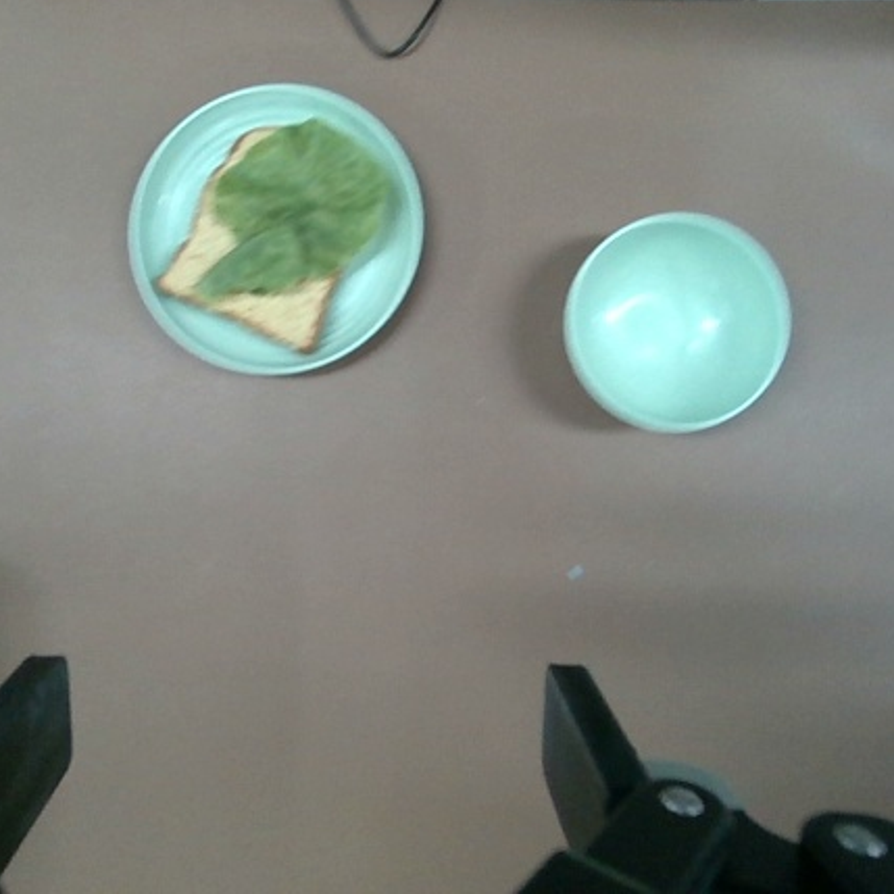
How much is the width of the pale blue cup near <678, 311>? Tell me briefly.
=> The pale blue cup near <678, 311>: about 0.136 m.
